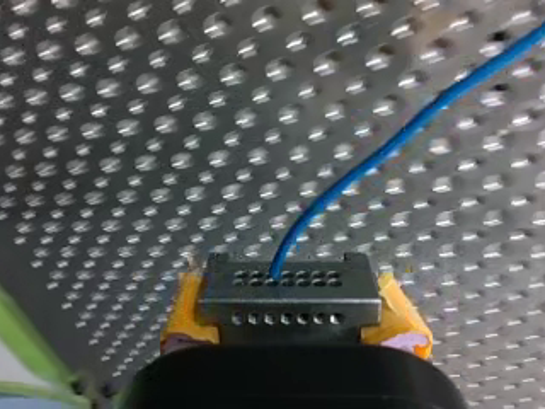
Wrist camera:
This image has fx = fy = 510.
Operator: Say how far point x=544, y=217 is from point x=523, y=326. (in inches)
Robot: Taking depth into account, point x=544, y=217 and point x=523, y=326 are 2.9 inches apart.
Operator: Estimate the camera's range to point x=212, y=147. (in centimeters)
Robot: In camera coordinates, point x=212, y=147 has a depth of 24.0 centimeters.
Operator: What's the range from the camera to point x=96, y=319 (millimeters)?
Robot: Looking through the camera, point x=96, y=319 is about 361 millimeters away.
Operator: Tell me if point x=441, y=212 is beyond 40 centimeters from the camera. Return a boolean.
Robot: False
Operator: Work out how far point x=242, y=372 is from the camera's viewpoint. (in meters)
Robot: Relative to the camera, point x=242, y=372 sits at a depth of 0.081 meters.
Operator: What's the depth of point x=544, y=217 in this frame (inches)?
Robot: The estimated depth of point x=544, y=217 from the camera is 8.8 inches.
